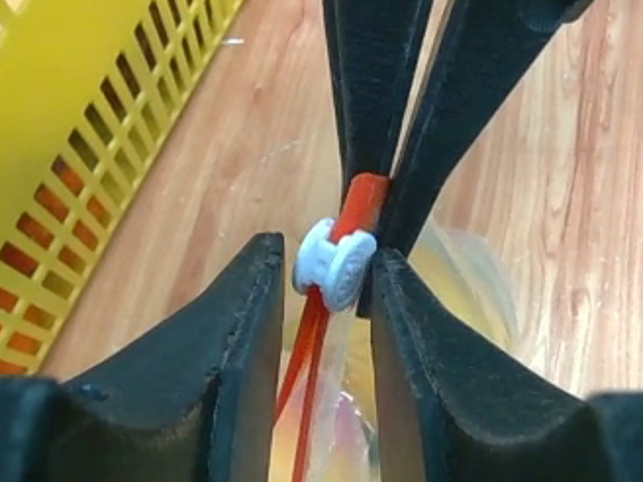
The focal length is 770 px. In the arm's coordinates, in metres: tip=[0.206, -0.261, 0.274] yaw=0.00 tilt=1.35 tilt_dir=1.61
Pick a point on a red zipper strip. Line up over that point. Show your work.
Red zipper strip: pixel (363, 198)
Where the gripper would land: (405, 439)
Gap right in the image: about 0.009 m (measured in the arm's xy plane; from this camera angle, the point appears left of the landing spot)
Gap up in the image: about 0.009 m
Image right, in the arm's axes = (cos(yaw), sin(yaw)) = (cos(0.00), sin(0.00)) = (1.000, 0.000)
Image up, in the arm's axes = (-sin(yaw), cos(yaw)) = (0.000, 1.000)
Move = gap right * image right + gap up * image up = 0.009 * (1.000, 0.000) + 0.009 * (0.000, 1.000) = (0.009, 0.009) m
Target = tip + move = (0.206, -0.261) + (0.009, 0.009) = (0.215, -0.252) m
Distance to move = sqrt(0.009^2 + 0.009^2) = 0.013 m
Lined up already (within 0.02 m)? 0.013 < 0.02, so yes
